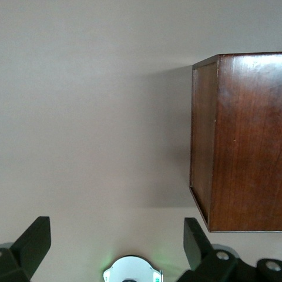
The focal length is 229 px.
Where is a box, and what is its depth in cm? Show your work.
Position in the image: (258, 141)
Edge pixels: (253, 53), (253, 231)
Size in the image = 231 - 53 = 178 px
True size ≈ 33.9 cm
Depth = focal length × true size / size in the image = 229 × 33.9 / 178 = 43.6 cm
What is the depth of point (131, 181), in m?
0.672
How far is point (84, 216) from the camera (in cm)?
70.9
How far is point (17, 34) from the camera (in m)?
0.591
